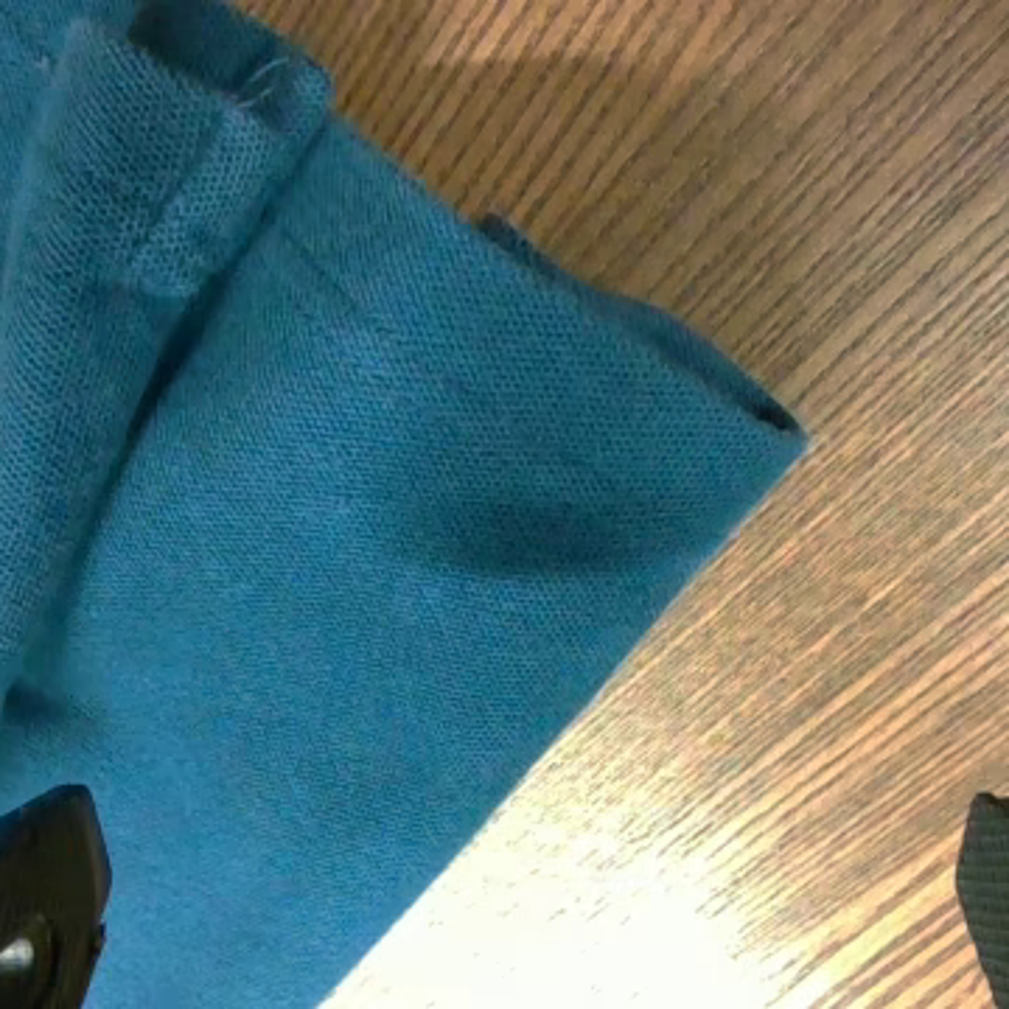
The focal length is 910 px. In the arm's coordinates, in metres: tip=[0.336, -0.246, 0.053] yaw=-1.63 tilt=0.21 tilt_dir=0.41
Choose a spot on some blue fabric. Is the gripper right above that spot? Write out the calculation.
Blue fabric: at (203, 494)
Spot straight below the gripper: (586, 636)
Offset right in the image ~ -0.062 m
Offset up in the image ~ 0.023 m
Image right, in the arm's axes = (cos(yaw), sin(yaw)) = (cos(-1.63), sin(-1.63)) = (-0.059, -0.998)
Image up, in the arm's axes = (-sin(yaw), cos(yaw)) = (0.998, -0.059)
Move = offset right * image right + offset up * image up = -0.062 * (-0.059, -0.998) + 0.023 * (0.998, -0.059) = (0.027, 0.061) m
New position = tip + move = (0.336, -0.246) + (0.027, 0.061) = (0.363, -0.185) m
Distance to move = sqrt(0.027**2 + 0.061**2) = 0.067 m
Lined up (within 0.02 m)? 0.067 >= 0.02, so no
